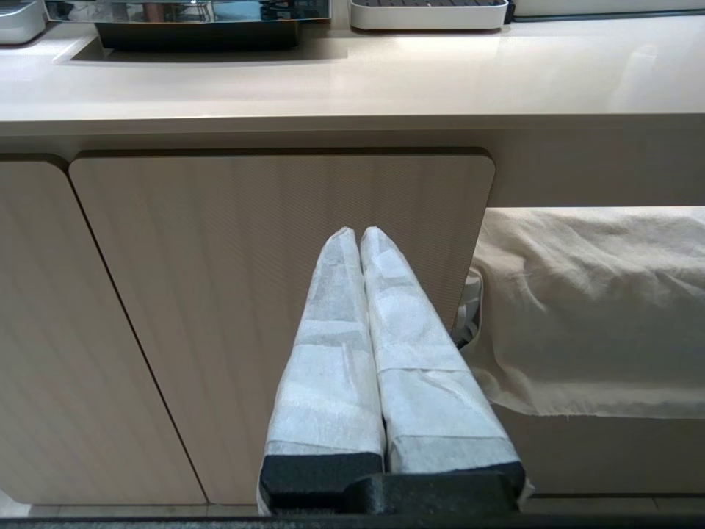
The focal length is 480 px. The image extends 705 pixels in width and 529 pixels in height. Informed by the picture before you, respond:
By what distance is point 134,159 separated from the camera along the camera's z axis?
432 millimetres

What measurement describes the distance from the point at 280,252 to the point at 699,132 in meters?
0.41

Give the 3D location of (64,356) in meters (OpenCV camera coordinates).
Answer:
(-0.399, 0.128, 0.633)

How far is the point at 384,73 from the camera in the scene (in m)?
0.50

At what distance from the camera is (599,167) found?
48.4 centimetres

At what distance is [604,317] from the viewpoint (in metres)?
0.79

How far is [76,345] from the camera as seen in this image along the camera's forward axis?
2.021 ft

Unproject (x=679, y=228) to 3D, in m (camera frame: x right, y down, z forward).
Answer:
(0.528, -0.057, 0.808)

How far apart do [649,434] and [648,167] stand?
586 mm

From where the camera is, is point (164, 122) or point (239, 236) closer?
point (164, 122)

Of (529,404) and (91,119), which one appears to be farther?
(529,404)

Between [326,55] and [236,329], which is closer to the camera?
[326,55]

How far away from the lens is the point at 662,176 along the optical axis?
0.49 metres

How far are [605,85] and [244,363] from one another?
53.2cm

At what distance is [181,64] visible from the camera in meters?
0.51

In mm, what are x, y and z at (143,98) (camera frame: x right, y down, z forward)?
(-199, -159, 443)

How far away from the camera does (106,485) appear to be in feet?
3.04

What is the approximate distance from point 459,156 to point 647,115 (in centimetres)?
16.5

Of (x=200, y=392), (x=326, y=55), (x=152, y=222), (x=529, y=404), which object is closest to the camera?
(x=152, y=222)

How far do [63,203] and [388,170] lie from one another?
325 mm

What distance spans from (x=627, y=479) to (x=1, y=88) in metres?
1.23

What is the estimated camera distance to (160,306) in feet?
1.86

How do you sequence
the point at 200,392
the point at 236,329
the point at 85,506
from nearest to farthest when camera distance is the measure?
the point at 236,329 → the point at 200,392 → the point at 85,506
